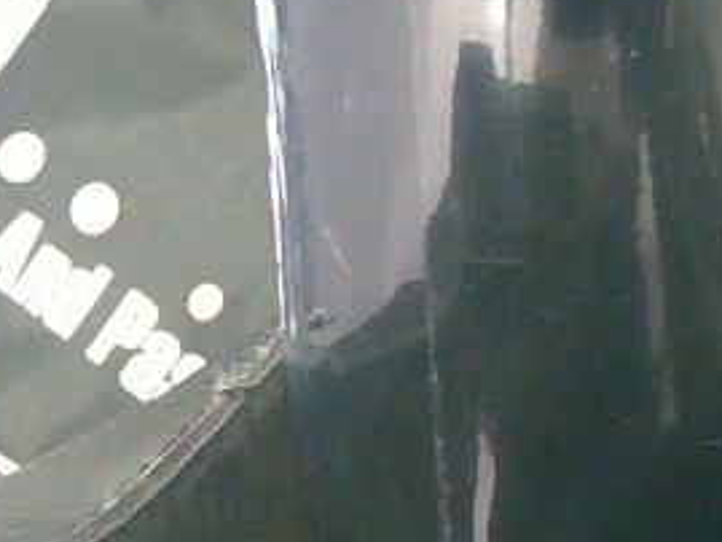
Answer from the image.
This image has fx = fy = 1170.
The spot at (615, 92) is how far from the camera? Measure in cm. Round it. 9
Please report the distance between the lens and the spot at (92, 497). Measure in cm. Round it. 10
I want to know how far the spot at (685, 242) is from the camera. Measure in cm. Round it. 9
